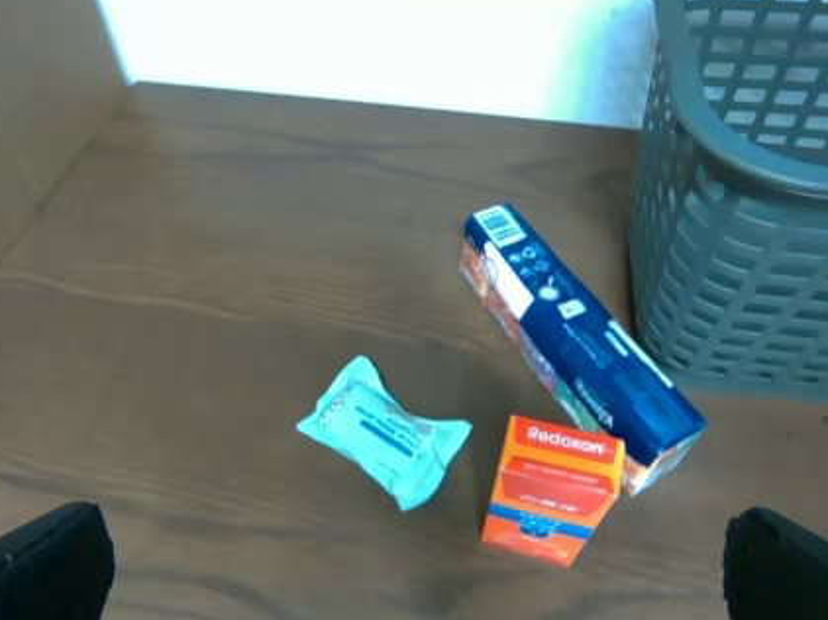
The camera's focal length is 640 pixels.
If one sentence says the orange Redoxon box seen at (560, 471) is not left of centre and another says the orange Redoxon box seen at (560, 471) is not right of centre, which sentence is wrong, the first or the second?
the second
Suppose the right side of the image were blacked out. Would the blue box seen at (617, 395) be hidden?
yes
